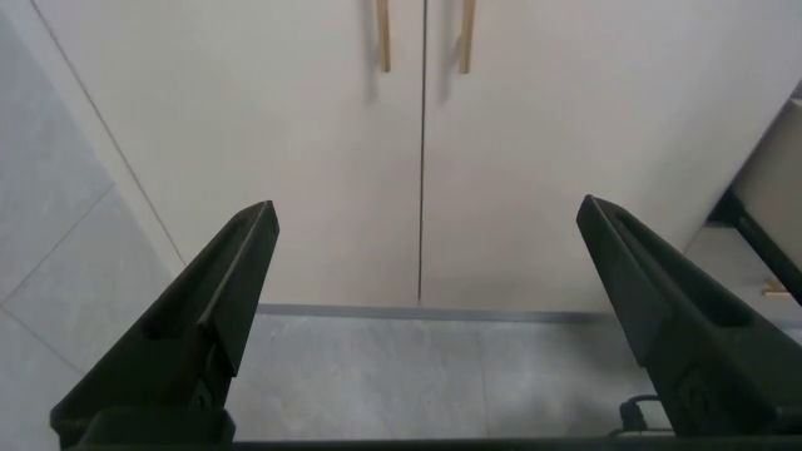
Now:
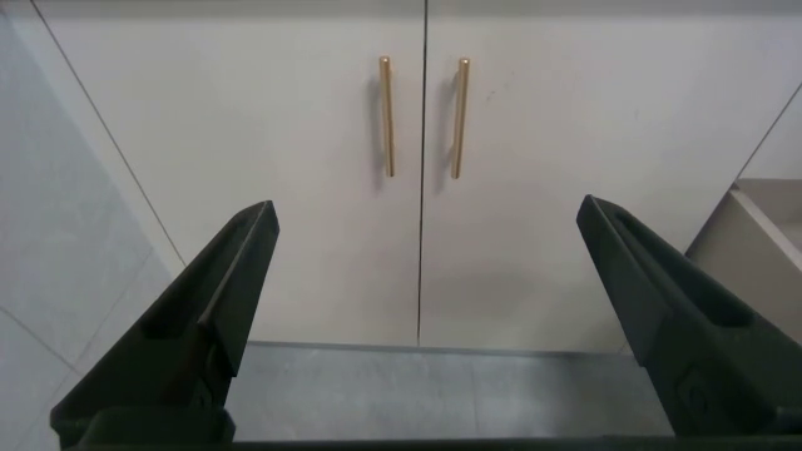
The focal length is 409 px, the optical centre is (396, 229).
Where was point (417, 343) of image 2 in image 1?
[419, 305]
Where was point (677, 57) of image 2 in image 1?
out of view
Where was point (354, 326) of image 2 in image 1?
[347, 283]
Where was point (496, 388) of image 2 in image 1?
[505, 357]
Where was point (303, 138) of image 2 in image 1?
[282, 26]
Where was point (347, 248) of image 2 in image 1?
[337, 180]
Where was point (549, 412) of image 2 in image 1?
[563, 382]
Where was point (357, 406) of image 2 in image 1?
[352, 376]
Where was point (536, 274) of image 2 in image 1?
[554, 213]
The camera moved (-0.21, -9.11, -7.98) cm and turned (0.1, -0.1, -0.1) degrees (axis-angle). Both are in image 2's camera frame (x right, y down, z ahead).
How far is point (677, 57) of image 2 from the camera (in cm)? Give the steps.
In image 1: out of view, so can't triangulate
Estimated depth ≈ 38.6 cm
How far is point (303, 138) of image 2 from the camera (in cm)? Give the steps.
In image 1: (282, 26)
Lens distortion: small
Without the rotation = (282, 26) rotated by (-0.1, 0.1, 0.1) degrees = (283, 27)
Shift in y = 27 − 138 = -111 px
Pixels from centre = 27 − 229 = -202 px
Depth = (focal length × move down − pixels from centre × move ahead) ÷ shift = (409 × (-9.11) − (-202) × (-7.98)) ÷ (-111) = (-3725.99 − 1611.96) ÷ (-111) = -5337.95 ÷ (-111) = 48.1 cm
